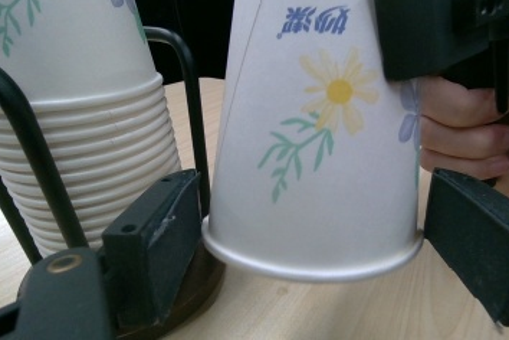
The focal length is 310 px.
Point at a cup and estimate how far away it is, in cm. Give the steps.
Position in the image: (312, 219)
Opposite edges: (220, 137), (417, 137)
Apparent size = 417 - 220 = 197 px
Real size ≈ 5.4 cm
Distance from the camera = focal length · real size / apparent size = 310 · 5.4 / 197 = 8.5 cm
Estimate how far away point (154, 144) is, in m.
0.136
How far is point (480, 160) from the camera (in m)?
0.159
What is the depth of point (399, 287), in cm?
17.7
